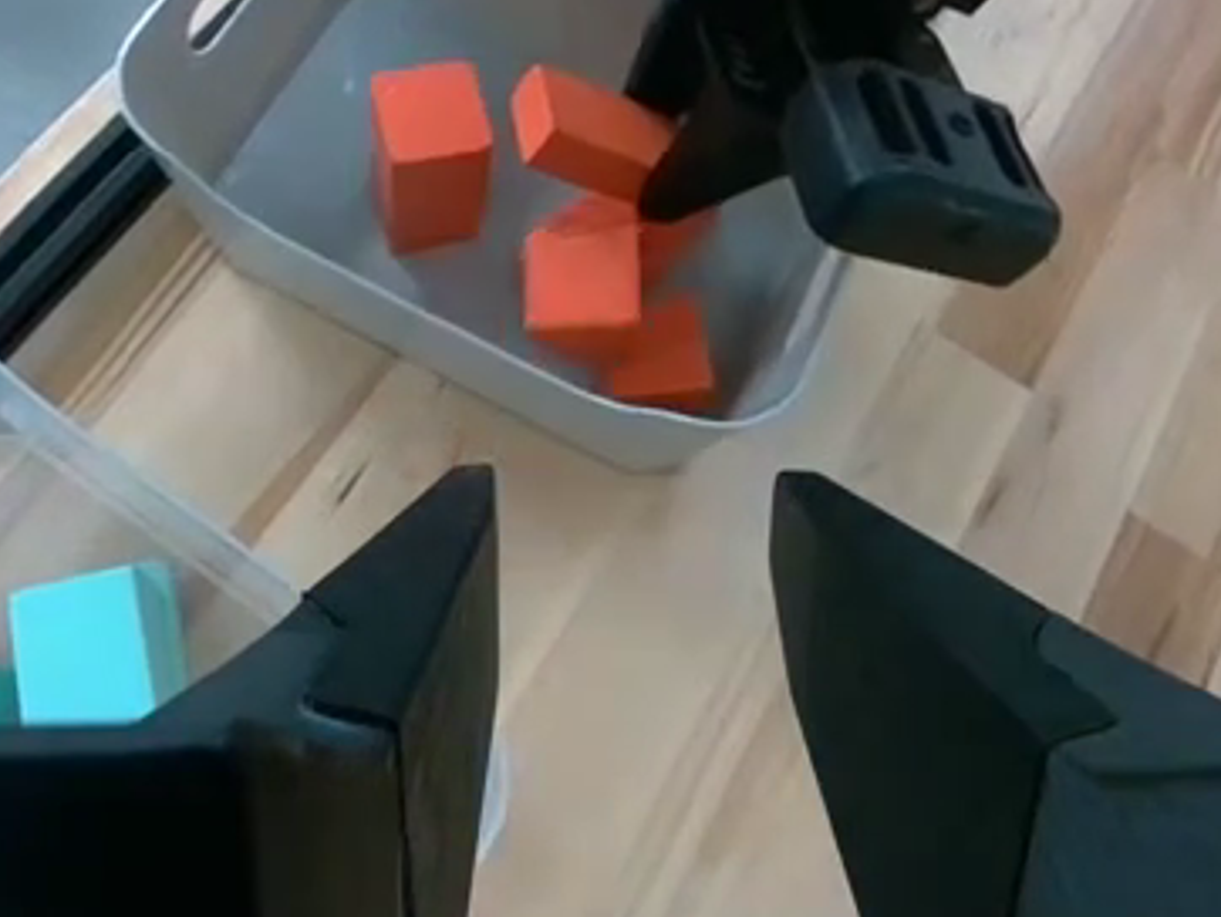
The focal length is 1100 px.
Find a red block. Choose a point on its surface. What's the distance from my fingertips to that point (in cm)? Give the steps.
Where the fingertips would meet: at (668, 528), depth ~ 11.0 cm
Red block: at (430, 106), depth ~ 30.4 cm
Forward = object depth - fingertip depth = 30.4 - 11.0 = 19.4 cm
Right of the fingertips ~ -4.8 cm
Down from the fingertips ~ -8.3 cm
Straight-line distance = sqrt(forward**2 + right**2 + down**2) = sqrt(19.4**2 + (-4.8)**2 + (-8.3)**2) = 21.6 cm
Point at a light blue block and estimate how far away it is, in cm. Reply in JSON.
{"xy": [99, 635], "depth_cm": 25.7}
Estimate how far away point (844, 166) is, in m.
0.22
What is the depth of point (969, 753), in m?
0.07
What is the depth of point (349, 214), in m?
0.35
